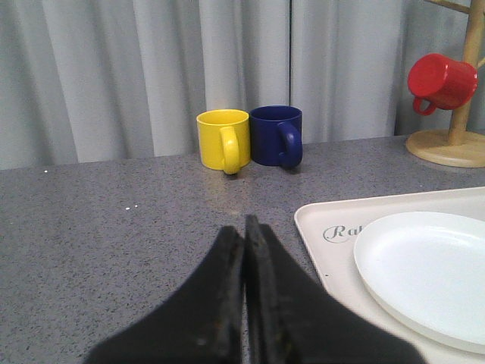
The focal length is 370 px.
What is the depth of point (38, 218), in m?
0.510
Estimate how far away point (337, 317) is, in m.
0.068
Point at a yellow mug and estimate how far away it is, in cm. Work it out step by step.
Pixel: (223, 128)
Opposite edges: (199, 143), (249, 140)
Size in pixels = sqrt((249 - 199)**2 + (143 - 140)**2) = 50 px
Physical size ~ 8.2 cm
Distance from the camera = focal length * physical size / size in pixels = 370 * 8.2 / 50 = 60.7 cm
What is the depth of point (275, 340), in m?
0.070
